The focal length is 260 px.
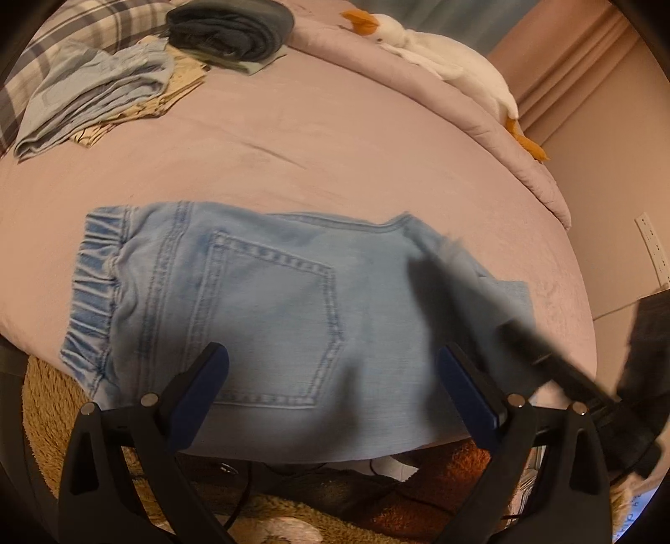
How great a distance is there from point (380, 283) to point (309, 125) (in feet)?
0.734

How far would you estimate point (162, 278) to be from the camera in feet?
0.382

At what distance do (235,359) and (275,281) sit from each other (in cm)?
5.7

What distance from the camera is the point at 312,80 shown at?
0.364 metres

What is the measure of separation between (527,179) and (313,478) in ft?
3.292

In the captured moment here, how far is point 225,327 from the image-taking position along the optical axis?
14.0 cm

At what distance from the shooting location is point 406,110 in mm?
460

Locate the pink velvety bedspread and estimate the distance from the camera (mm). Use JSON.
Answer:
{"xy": [335, 138], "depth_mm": 297}

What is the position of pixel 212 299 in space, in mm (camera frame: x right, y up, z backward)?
(-72, -15, -136)

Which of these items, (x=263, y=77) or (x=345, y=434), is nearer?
(x=345, y=434)

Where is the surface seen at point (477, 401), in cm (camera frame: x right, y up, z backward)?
(4.8, -4.4, -7.0)

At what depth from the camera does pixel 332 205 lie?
24.3cm

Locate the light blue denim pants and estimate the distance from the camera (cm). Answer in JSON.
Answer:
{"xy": [268, 301], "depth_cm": 16.0}

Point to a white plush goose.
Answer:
[440,55]

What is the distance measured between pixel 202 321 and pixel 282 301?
0.055 metres

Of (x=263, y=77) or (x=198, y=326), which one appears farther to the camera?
(x=263, y=77)

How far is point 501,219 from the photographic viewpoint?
1.370 feet

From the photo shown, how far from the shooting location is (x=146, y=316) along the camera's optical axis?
10.7 centimetres

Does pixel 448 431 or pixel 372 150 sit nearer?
pixel 448 431

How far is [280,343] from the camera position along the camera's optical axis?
0.537ft
